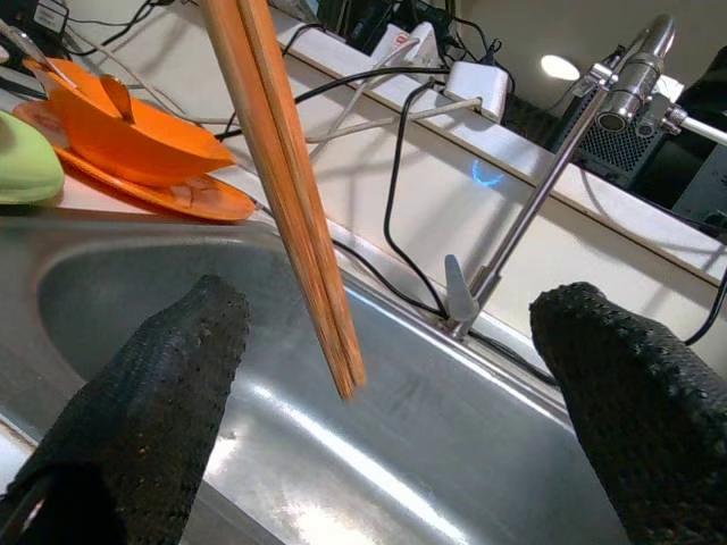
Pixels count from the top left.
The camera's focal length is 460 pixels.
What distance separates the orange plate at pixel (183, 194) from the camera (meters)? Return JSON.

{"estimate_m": 0.456}

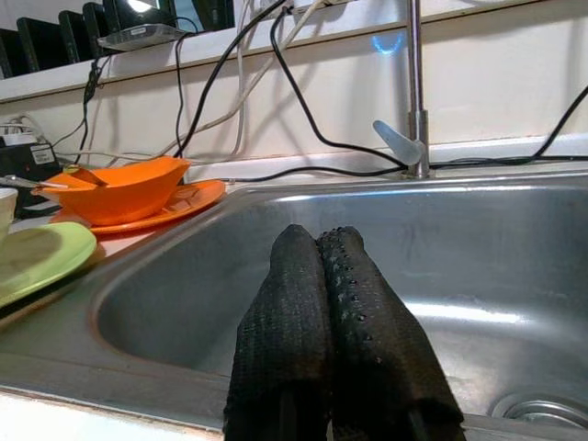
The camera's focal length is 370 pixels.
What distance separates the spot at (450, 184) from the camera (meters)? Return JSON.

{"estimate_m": 0.459}

